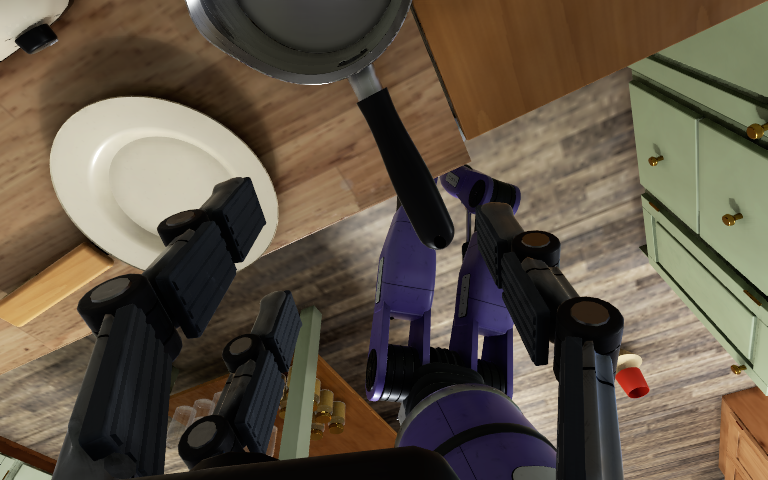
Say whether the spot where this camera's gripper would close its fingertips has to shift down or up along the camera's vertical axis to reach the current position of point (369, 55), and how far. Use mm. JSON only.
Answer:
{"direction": "up", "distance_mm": 132}

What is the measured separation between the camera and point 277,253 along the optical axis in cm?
160.7

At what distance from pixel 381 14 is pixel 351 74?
75 mm

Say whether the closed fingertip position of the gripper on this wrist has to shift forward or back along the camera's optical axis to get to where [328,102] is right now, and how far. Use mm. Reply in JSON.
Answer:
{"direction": "forward", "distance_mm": 199}

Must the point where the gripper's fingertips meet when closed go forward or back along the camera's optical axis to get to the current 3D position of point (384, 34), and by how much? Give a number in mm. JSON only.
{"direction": "forward", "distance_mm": 113}

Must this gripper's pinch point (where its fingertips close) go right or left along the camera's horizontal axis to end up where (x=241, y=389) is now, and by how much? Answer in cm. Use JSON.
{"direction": "left", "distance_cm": 4.4}

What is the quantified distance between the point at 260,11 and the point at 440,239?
0.225m

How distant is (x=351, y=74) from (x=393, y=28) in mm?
39

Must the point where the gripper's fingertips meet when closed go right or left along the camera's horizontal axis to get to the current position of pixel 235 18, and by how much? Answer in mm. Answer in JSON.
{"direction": "left", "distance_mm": 101}

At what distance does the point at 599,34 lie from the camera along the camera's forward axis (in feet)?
1.086

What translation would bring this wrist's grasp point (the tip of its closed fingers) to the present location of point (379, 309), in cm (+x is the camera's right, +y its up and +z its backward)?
(-0.6, -12.4, -61.8)

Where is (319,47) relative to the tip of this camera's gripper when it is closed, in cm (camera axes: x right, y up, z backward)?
(-4.8, 16.2, -16.8)

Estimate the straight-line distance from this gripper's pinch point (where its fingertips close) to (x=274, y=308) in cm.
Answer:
4.9

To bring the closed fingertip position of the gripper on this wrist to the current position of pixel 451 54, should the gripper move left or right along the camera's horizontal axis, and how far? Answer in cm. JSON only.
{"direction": "right", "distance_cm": 5.9}

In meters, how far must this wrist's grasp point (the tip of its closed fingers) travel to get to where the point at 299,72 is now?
0.185

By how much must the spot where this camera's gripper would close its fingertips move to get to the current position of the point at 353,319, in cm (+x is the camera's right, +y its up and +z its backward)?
(-13.8, -35.8, -170.9)

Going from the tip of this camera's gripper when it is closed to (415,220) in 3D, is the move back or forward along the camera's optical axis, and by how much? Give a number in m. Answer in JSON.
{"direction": "forward", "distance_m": 0.167}

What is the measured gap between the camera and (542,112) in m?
1.311

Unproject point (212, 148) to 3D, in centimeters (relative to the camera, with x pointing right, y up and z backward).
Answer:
(-15.1, 8.1, -35.6)

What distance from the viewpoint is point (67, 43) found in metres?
0.315
